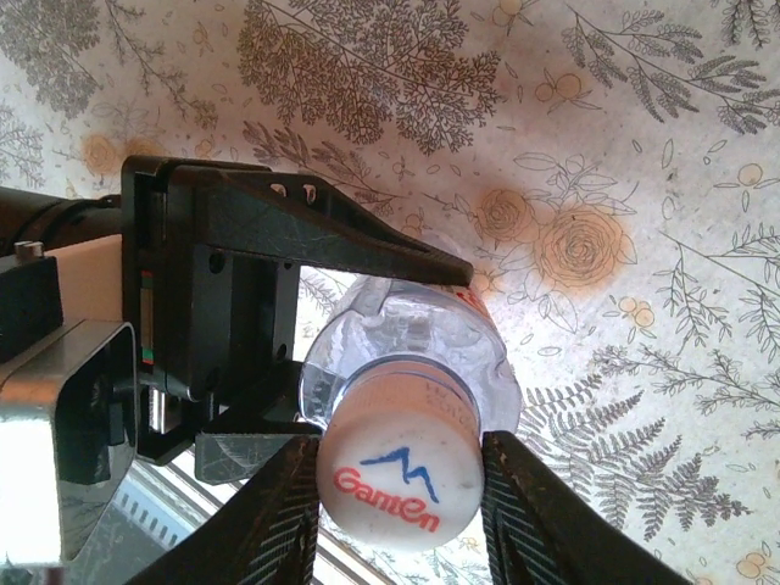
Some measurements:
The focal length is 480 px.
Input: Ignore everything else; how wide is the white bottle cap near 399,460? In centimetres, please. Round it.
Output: 3 cm
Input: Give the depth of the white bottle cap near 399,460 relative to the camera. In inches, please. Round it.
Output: 3 in
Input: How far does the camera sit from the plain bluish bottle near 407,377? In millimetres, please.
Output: 91 mm
